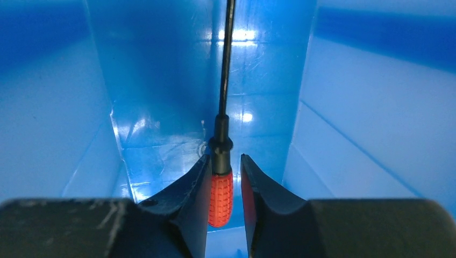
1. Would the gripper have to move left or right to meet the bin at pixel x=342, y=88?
Right
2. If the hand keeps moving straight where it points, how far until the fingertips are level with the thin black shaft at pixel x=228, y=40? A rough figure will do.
4cm
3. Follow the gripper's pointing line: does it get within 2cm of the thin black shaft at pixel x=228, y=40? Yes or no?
No
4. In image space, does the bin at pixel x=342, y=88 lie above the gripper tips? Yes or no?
Yes
